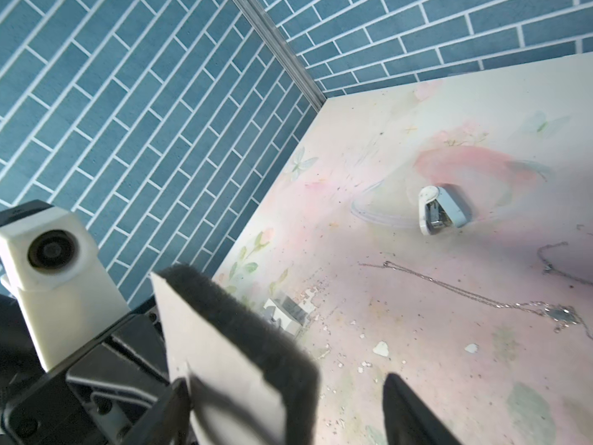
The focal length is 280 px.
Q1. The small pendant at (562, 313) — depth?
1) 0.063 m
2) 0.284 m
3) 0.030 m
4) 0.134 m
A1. 2)

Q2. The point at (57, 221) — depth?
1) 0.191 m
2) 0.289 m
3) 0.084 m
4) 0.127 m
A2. 4)

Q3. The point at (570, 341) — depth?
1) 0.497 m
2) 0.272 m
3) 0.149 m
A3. 2)

